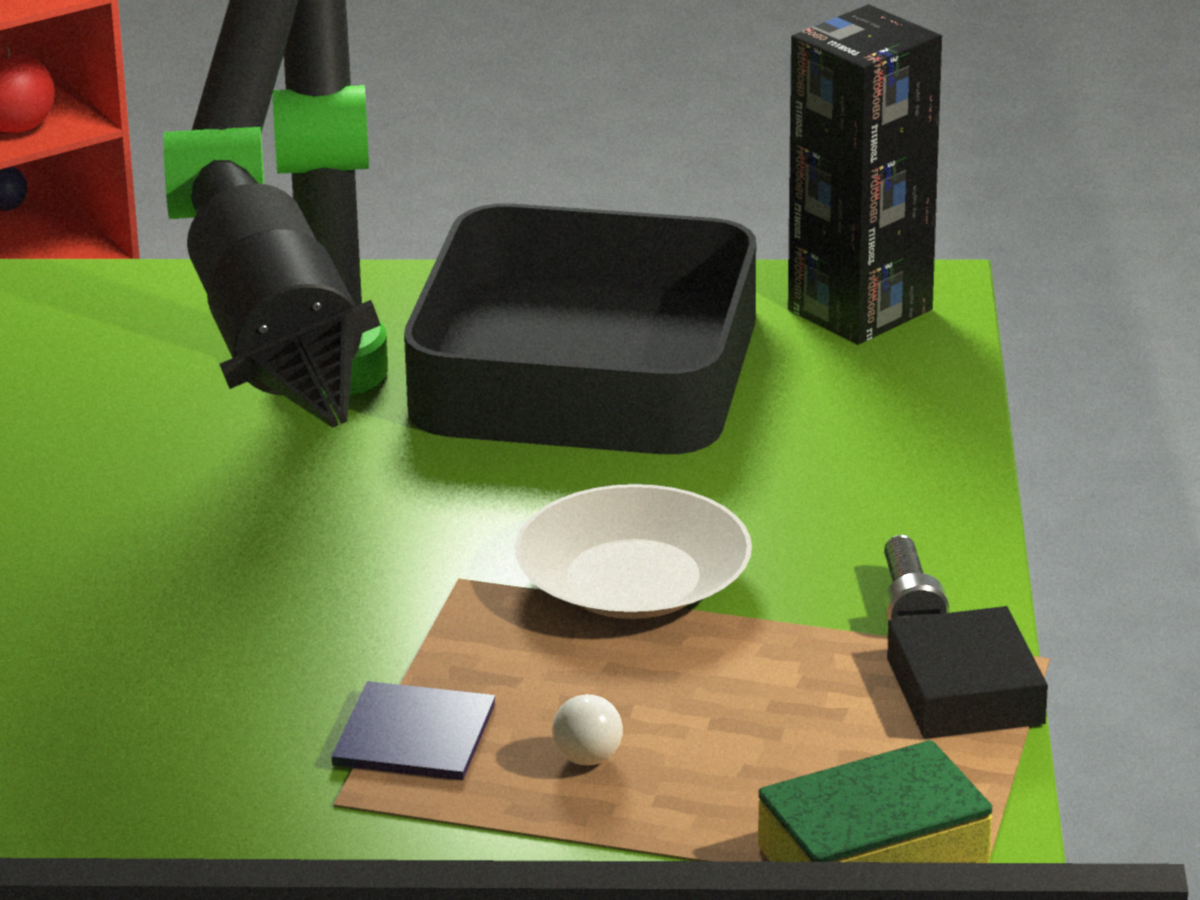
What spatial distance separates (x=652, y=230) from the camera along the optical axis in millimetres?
2709

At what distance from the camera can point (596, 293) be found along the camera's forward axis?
8.958 feet

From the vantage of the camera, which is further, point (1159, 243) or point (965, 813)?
point (1159, 243)

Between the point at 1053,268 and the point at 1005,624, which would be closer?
the point at 1005,624

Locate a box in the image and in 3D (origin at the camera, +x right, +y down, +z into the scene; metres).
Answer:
(966, 672), at (0.214, 0.130, 2.269)

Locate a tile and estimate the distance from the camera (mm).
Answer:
(414, 730), 2266 mm

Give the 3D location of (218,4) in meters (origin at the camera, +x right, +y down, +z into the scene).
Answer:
(-0.460, -0.537, 4.689)

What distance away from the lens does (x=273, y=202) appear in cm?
234.8

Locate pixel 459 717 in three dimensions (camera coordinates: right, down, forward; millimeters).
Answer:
(-82, 157, 2277)

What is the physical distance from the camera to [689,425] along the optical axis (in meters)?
2.537

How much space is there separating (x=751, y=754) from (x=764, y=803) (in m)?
0.105

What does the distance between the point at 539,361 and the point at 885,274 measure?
0.898 feet

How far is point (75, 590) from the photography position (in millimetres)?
2416

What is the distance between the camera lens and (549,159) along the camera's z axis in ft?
14.171

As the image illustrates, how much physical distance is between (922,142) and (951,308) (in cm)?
13.9

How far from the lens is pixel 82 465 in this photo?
8.350 ft

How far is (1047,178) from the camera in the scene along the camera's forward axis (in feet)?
13.984

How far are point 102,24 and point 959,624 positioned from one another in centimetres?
140.6

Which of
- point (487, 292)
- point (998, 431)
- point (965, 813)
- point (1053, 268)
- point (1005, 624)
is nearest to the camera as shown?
point (965, 813)
